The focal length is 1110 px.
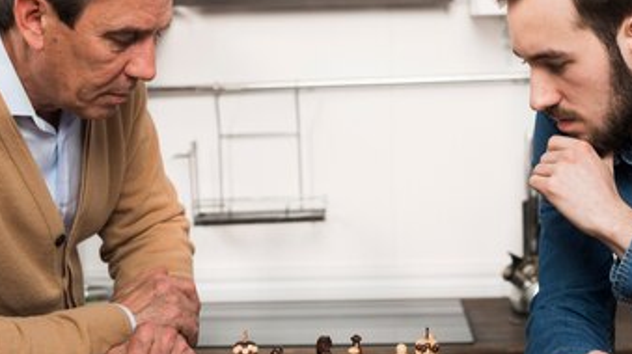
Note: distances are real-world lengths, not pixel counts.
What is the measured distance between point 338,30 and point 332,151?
0.32 meters

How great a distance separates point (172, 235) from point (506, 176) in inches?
46.5

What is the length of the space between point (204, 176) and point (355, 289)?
505 millimetres

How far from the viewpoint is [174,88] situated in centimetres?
294

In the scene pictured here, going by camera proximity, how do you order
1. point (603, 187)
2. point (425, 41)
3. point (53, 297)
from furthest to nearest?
1. point (425, 41)
2. point (53, 297)
3. point (603, 187)

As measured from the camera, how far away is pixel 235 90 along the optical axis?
2922mm

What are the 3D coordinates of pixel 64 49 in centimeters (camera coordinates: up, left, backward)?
(19, 38, -169)

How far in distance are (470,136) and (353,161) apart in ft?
1.05

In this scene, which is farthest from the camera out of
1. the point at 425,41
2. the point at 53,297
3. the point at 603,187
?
the point at 425,41

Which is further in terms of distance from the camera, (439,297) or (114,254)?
(439,297)

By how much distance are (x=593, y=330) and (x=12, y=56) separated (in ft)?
3.22

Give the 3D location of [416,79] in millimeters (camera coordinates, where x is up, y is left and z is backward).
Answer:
(256, -264, -2898)

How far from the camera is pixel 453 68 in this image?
2908 millimetres

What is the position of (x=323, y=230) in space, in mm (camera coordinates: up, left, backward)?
(-142, -20, -2992)

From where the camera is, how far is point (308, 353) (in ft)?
8.13

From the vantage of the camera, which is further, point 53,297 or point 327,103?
point 327,103

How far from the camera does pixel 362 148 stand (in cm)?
296

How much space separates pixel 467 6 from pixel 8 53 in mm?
1441

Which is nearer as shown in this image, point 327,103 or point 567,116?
point 567,116

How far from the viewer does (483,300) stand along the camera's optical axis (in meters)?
2.90

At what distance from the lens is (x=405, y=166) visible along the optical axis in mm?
2961

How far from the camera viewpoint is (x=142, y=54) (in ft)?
5.60

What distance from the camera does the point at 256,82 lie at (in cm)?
293
